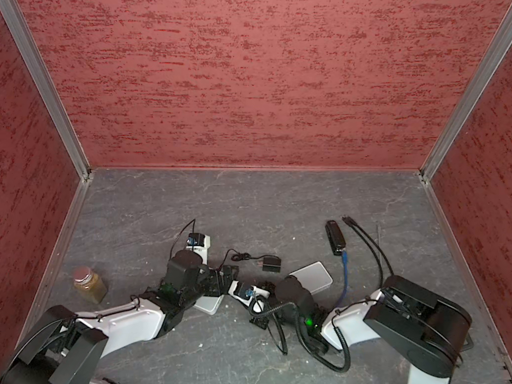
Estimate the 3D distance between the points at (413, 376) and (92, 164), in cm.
113.6
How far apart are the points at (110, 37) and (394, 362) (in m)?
1.053
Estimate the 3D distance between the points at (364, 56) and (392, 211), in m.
0.479
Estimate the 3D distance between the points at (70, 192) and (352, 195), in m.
0.940
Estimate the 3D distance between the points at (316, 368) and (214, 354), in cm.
23.9
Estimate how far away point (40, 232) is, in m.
1.020
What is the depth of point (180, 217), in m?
1.112
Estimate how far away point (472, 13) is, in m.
0.879
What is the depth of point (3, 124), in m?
0.852
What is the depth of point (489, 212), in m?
0.976
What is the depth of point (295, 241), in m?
1.061
